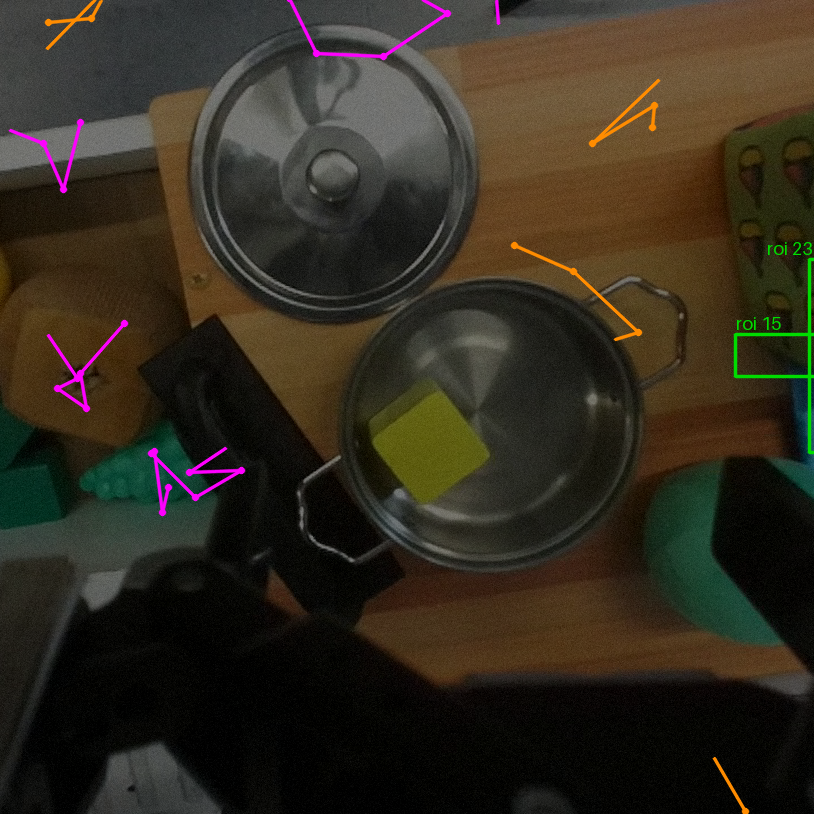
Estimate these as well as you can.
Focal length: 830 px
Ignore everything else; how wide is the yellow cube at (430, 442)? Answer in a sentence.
The real width of the yellow cube at (430, 442) is roughly 1.3 inches.

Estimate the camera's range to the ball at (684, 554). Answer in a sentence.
The distance between the lens and the ball at (684, 554) is 11.5 inches.

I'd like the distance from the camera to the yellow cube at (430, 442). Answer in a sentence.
The yellow cube at (430, 442) lies at roughly 11.5 inches from the camera.

